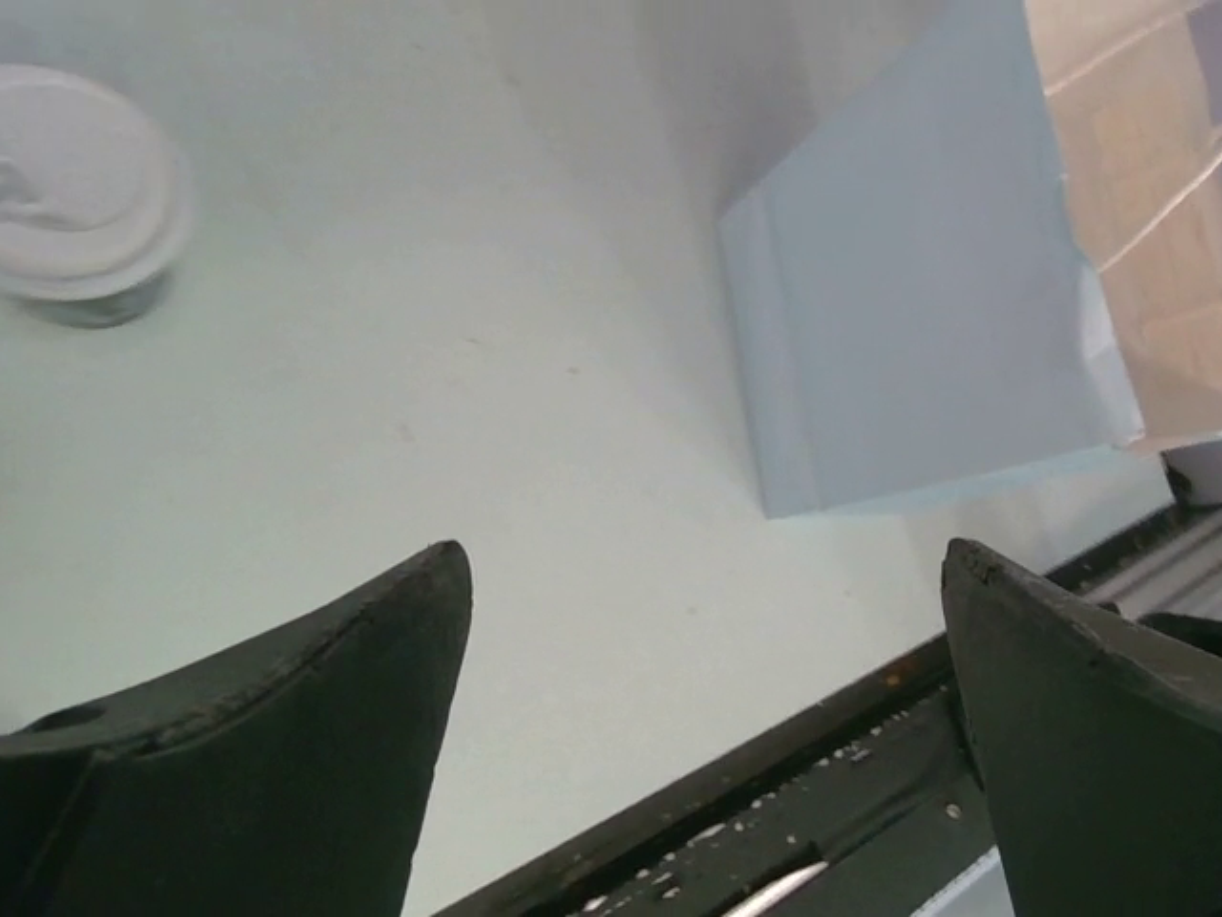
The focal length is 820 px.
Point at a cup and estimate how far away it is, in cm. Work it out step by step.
Position in the image: (41, 182)
Edge pixels: (13, 297), (69, 74)
Apparent size = sqrt((69 - 13)^2 + (297 - 74)^2) = 230 px
True size: about 8.8 cm
Distance = focal length * true size / apparent size = 820 * 8.8 / 230 = 31.4 cm
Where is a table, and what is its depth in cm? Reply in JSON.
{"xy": [703, 554], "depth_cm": 51.5}
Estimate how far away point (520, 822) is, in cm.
43.4
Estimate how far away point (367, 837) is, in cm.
10.5
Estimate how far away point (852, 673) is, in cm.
55.3
